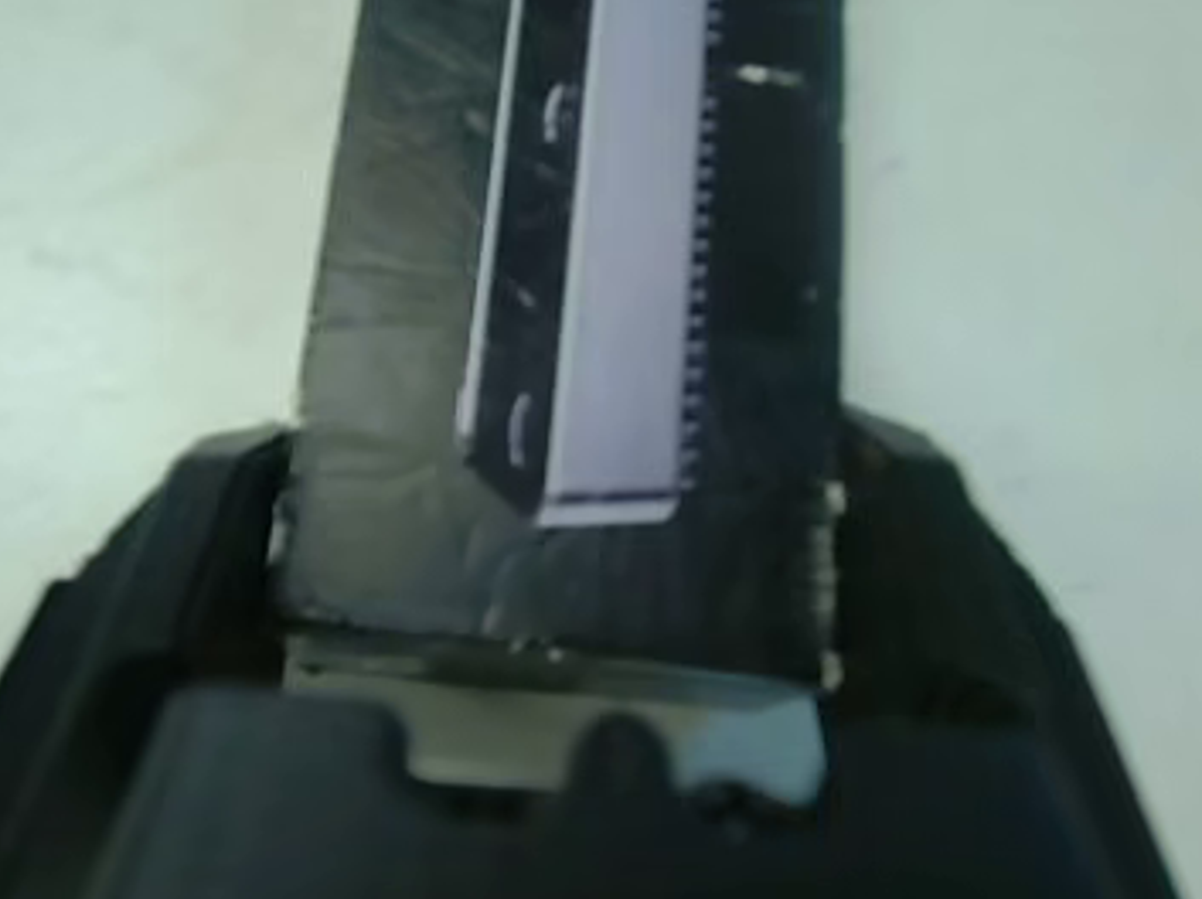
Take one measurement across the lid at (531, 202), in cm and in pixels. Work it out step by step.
Real size ≈ 5.3 cm
Endpoints: (334, 181), (842, 236)
Apparent size = √((842 - 334)² + (236 - 181)²) = 511 px
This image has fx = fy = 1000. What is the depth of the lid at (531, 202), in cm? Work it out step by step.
Distance from the camera = focal length × real size / apparent size = 1000 × 5.3 / 511 = 10.4 cm
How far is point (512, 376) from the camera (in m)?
0.097
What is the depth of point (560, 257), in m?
0.101
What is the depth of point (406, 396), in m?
0.096
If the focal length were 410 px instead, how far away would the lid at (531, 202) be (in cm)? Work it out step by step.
Distance from the camera = focal length × real size / apparent size = 410 × 5.3 / 511 = 4.3 cm
